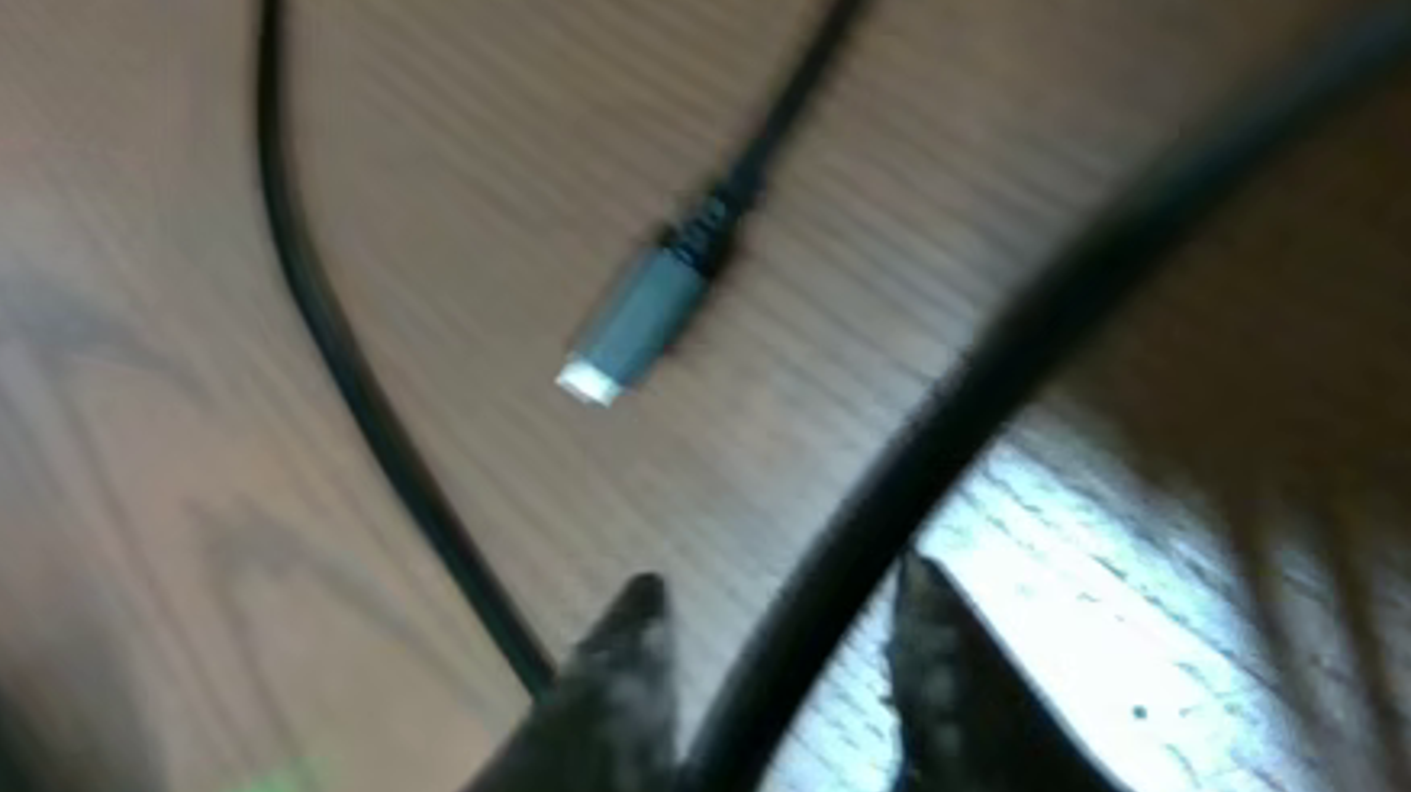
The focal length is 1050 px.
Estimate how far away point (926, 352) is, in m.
0.13
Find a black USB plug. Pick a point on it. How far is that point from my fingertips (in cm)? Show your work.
Where the fingertips would meet: pixel (755, 685), depth: about 9.5 cm
Black USB plug: pixel (633, 326), depth: about 14.7 cm
Ahead = object depth - fingertip depth = 14.7 - 9.5 = 5.2 cm
Right of the fingertips: about -1.7 cm
Down from the fingertips: about -3.1 cm
Straight-line distance = sqrt(ahead^2 + right^2 + down^2) = sqrt(5.2^2 + (-1.7)^2 + (-3.1)^2) = 6.3 cm
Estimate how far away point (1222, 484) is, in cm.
10.8
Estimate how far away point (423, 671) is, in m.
0.20
